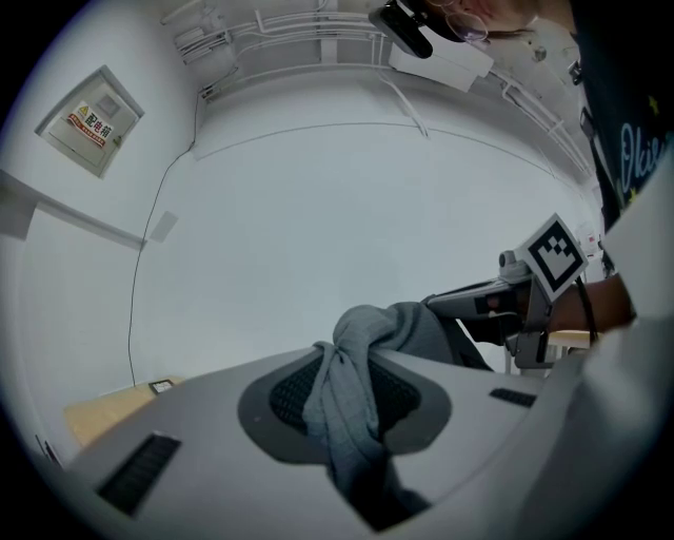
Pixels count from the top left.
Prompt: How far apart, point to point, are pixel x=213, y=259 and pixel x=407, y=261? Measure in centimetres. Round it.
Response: Around 92 cm

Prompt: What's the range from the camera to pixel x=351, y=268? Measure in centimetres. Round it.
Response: Around 67 cm

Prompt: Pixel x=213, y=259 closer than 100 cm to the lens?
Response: Yes

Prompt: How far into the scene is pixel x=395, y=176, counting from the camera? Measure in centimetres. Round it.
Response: Around 76 cm

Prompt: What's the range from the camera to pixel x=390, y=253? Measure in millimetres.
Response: Around 678 mm

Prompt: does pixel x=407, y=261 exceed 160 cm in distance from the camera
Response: No

